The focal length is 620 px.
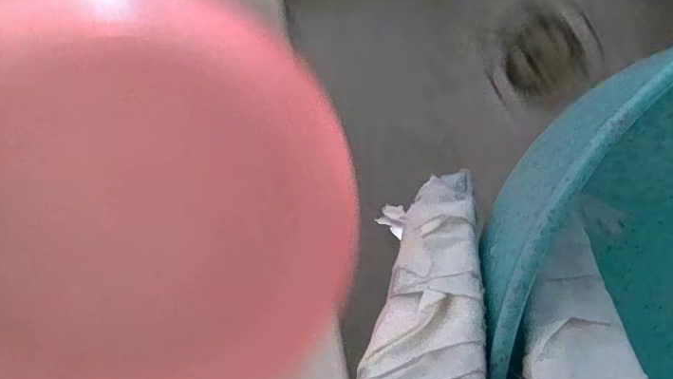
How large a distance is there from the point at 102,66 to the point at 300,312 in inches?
5.39

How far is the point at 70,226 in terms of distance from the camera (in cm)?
28.6

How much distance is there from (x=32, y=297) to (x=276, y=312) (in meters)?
0.102

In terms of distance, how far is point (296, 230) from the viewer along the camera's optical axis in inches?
11.57

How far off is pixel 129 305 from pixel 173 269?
0.024 m

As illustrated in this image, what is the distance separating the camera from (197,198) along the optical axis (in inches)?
11.63

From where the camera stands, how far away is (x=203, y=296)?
292 millimetres

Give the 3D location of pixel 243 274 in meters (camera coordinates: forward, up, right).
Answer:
(0.294, -0.040, -0.042)

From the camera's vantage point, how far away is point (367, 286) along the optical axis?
1.778 ft

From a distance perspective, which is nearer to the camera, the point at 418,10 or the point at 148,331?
the point at 148,331

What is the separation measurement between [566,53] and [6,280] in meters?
0.488

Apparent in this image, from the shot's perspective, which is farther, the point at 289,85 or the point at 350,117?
the point at 350,117

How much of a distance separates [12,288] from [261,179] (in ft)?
0.370

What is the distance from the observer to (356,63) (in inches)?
21.20

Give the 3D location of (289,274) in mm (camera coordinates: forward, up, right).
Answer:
(291, -40, -21)

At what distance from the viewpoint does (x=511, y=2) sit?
55.7 centimetres

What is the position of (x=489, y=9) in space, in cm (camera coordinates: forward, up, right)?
(55.4, 16.2, 14.0)

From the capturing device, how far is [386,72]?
1.777ft

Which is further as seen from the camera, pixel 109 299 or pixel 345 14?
pixel 345 14

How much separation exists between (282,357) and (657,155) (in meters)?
0.196

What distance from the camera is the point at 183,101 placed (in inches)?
11.52
